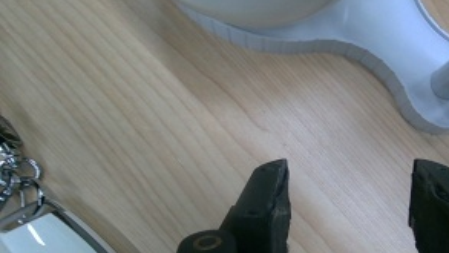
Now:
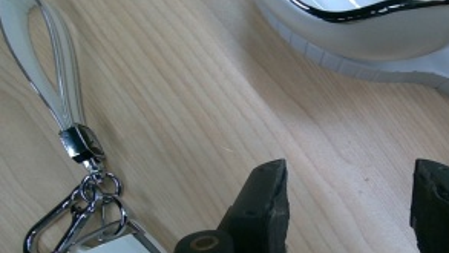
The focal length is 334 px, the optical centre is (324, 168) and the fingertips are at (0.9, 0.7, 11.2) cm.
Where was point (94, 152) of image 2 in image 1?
[9, 138]
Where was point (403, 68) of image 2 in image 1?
[306, 36]
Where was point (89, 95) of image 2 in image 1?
[2, 86]
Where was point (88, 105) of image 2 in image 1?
[1, 95]
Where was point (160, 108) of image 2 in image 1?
[75, 93]
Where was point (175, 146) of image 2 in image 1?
[93, 128]
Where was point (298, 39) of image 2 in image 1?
[204, 18]
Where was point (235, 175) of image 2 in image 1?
[155, 151]
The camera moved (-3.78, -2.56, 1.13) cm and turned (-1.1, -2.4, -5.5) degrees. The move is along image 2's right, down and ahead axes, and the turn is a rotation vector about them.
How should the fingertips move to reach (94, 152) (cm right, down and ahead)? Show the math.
Same point in image 1: (9, 138)
Lens distortion: small
Corrected for the turn = (9, 138) rotated by (1.1, 2.4, 5.5) degrees = (38, 104)
Parallax in x = 38 − 94 = -56 px
Pixels from centre = 38 − 324 = -286 px
Depth = (focal length × move right − pixels from centre × move ahead) / parallax = (334 × (-3.78) − (-286) × 1.13) / (-56) = (-1262.52 − (-323.18)) / (-56) = -939.34 / (-56) = 16.8 cm
Right of the camera = (x − centre x) × depth / focal length = (94 − 324) × 16.8 / 334 = -11.6 cm
Down from the camera = (y − centre y) × depth / focal length = (152 − 168) × 16.8 / 334 = -0.8 cm
Offset = (right, down, depth) − fingertips = (-11.6, -0.8, 16.8) − (0.9, 0.7, 11.2) = (-12.5, -1.5, 5.6) cm
Would closing now pinch that exact spot? no
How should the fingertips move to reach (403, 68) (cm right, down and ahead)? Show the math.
Same point in image 1: (306, 36)
Lens distortion: small
Corrected for the turn = (306, 36) rotated by (1.1, 2.4, 5.5) degrees = (333, 28)
Parallax in x = 333 − 403 = -70 px
Pixels from centre = 333 − 324 = 9 px
Depth = (focal length × move right − pixels from centre × move ahead) / parallax = (334 × (-3.78) − 9 × 1.13) / (-70) = (-1262.52 − 10.17) / (-70) = -1272.69 / (-70) = 18.2 cm
Right of the camera = (x − centre x) × depth / focal length = (403 − 324) × 18.2 / 334 = 4.3 cm
Down from the camera = (y − centre y) × depth / focal length = (68 − 168) × 18.2 / 334 = -5.4 cm
Offset = (right, down, depth) − fingertips = (4.3, -5.4, 18.2) − (0.9, 0.7, 11.2) = (3.4, -6.1, 7.0) cm
Would closing now pinch that exact spot? no
